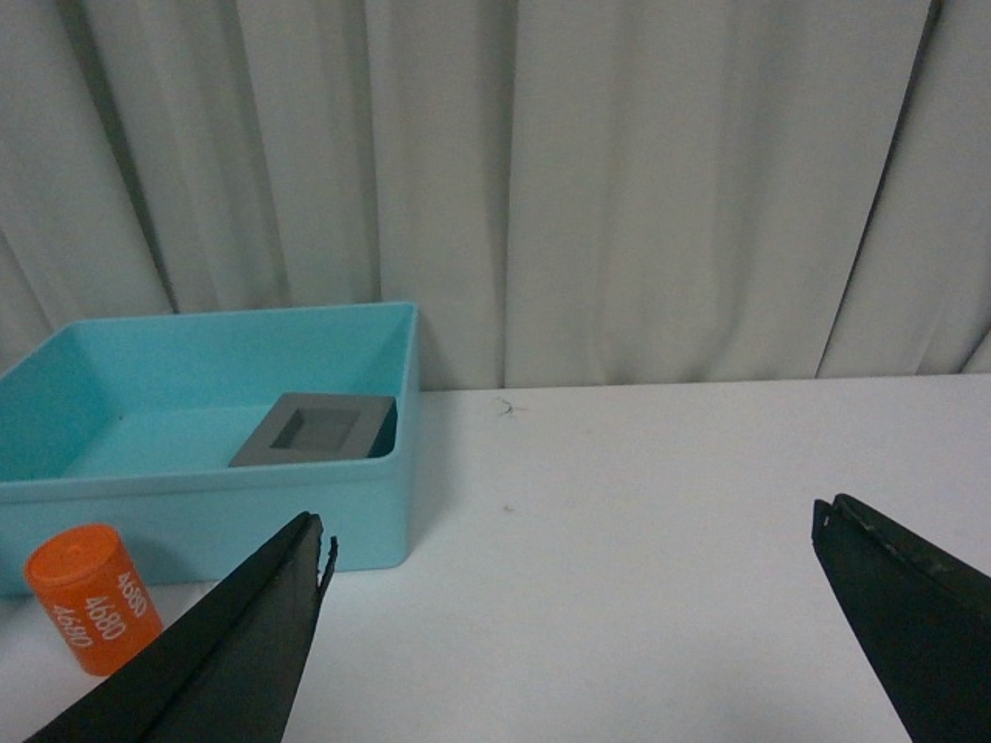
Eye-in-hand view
In the camera frame (x right, y up, z forward), what are the coordinates of the cylinder if the origin is placed at the point where the gripper's fingertips meet? Use mm.
Answer: (-231, -82, 228)
